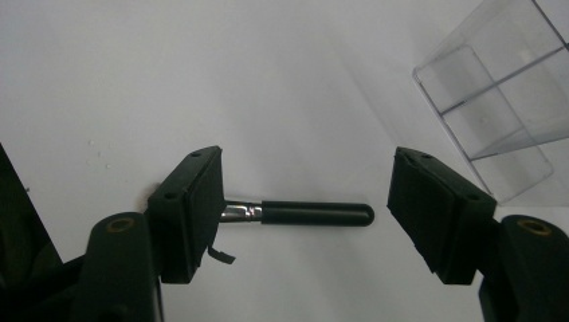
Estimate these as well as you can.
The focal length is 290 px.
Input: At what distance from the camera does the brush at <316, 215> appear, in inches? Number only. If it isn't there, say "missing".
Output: 7.8
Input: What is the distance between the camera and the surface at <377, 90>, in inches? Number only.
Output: 9.1
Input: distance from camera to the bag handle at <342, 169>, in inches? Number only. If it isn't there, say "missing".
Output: missing
